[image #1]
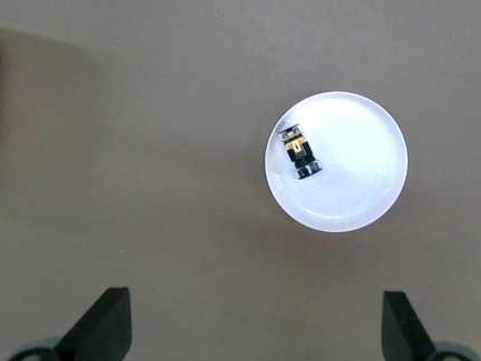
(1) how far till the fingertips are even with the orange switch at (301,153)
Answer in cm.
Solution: 37.6
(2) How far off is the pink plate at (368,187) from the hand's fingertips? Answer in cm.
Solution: 42.8
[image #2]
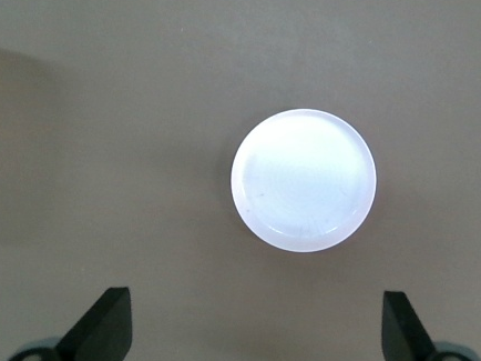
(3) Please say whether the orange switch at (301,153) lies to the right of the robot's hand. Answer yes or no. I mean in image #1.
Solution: Yes.
